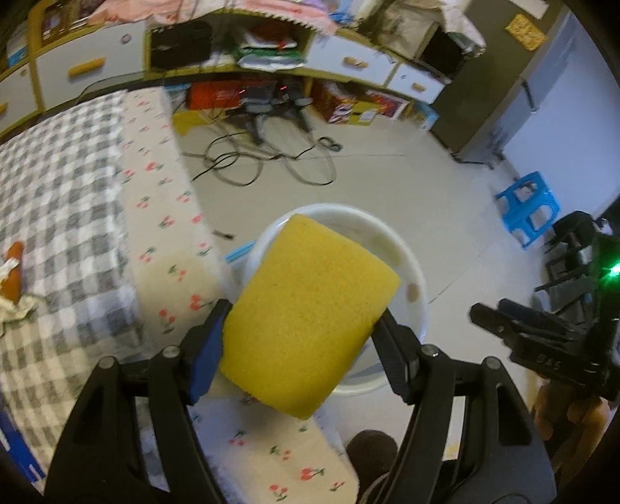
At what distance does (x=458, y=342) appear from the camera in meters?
0.586

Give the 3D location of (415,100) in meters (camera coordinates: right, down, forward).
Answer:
(0.712, -0.878, 1.151)

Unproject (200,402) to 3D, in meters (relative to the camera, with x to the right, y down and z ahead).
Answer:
(-0.065, 0.103, 0.120)

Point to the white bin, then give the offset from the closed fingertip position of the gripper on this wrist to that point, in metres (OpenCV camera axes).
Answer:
[391, 248], offset (0.101, -0.030, 0.122)

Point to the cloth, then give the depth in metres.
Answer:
(163, 218), 0.177 metres

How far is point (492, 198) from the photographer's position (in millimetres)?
1283

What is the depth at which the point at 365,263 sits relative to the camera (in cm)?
9.8

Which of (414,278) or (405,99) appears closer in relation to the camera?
(414,278)

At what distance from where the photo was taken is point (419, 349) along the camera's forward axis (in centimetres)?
7.2

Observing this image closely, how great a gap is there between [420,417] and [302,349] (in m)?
0.056

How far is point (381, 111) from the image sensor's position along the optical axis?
1123 mm

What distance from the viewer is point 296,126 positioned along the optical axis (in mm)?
834

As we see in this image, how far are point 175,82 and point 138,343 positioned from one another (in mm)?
808

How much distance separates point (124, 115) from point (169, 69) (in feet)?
1.559

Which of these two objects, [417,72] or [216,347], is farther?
[417,72]

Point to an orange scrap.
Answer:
[13, 272]

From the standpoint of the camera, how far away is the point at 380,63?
0.781m

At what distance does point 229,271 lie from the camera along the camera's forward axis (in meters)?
0.183

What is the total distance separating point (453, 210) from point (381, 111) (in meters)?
0.664
